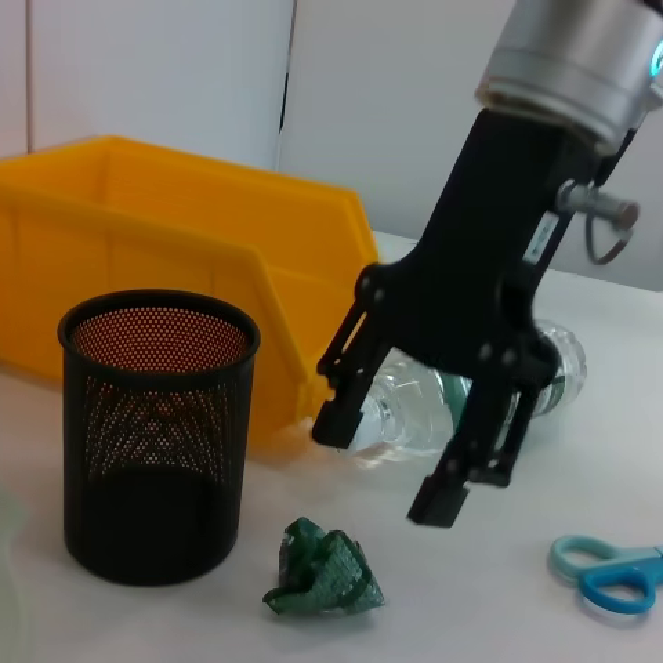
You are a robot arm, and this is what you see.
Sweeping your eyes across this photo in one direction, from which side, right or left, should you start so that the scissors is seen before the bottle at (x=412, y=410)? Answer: right
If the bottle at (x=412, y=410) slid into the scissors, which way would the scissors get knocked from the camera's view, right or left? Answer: right
